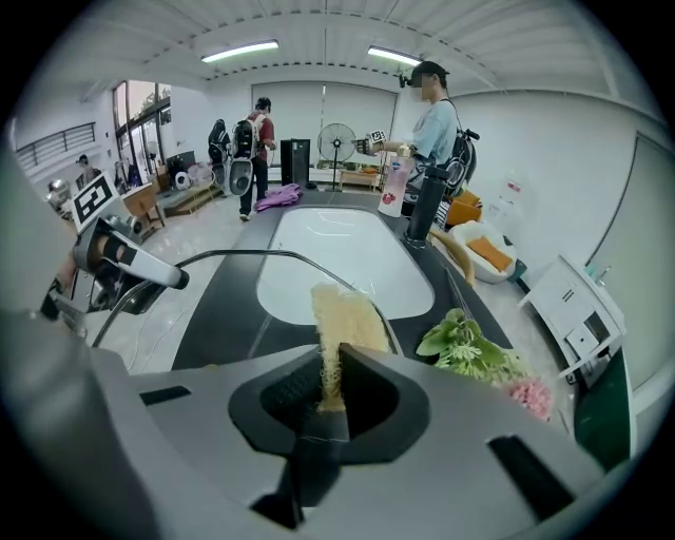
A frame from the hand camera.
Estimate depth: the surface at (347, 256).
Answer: 0.323 m.
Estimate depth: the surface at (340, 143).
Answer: 2.828 m.
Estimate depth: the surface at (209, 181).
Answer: 3.037 m.
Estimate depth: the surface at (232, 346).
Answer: 0.151 m.
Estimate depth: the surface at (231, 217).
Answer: 2.150 m.
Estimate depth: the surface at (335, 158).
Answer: 3.089 m.
